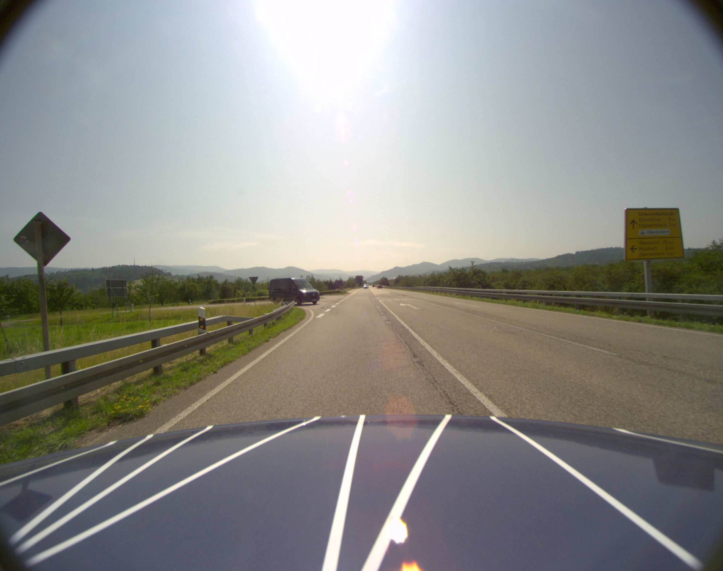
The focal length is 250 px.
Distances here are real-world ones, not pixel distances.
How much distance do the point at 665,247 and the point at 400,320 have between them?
1056 cm

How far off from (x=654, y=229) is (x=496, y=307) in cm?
699

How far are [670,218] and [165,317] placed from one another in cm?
3496

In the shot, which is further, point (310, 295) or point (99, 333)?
point (310, 295)

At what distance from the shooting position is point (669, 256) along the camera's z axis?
980cm

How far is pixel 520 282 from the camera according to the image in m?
49.0

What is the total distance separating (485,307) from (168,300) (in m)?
65.4

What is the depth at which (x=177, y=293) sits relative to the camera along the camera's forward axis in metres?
52.7

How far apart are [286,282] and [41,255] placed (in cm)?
1992

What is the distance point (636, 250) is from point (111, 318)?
39419 mm

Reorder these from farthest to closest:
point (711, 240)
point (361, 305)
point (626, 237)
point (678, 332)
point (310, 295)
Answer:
point (711, 240) > point (310, 295) > point (361, 305) > point (626, 237) > point (678, 332)

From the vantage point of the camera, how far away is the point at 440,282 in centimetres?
4797

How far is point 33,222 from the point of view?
146 inches

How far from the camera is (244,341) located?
7.84 m

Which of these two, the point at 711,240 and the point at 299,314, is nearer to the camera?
the point at 299,314

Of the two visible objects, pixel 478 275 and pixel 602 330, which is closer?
pixel 602 330

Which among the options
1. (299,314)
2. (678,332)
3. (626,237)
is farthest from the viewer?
(299,314)

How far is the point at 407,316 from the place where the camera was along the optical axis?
12.6 m

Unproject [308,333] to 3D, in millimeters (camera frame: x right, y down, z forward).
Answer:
(-1984, 1640, 9333)

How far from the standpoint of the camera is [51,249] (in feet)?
12.2

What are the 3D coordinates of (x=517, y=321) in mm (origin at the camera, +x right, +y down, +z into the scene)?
(6028, 1274, 9890)

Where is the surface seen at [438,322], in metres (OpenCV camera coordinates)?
(3.02, 1.35, 10.09)

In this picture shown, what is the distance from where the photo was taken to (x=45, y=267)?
147 inches
